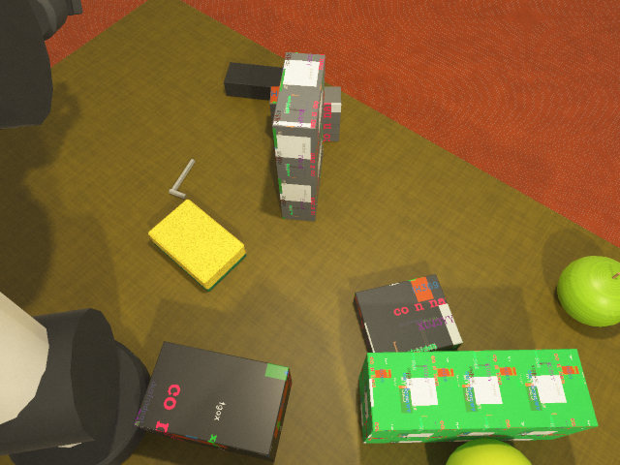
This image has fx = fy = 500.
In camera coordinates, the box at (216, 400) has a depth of 430 millimetres.
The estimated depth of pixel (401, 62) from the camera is 1971 millimetres.
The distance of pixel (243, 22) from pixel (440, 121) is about 929 millimetres.
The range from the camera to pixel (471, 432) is 415 millimetres.
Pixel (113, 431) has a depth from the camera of 447 millimetres.
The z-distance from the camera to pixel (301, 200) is 551 millimetres.
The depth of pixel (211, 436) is 416 millimetres.
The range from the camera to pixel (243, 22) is 2090 millimetres.
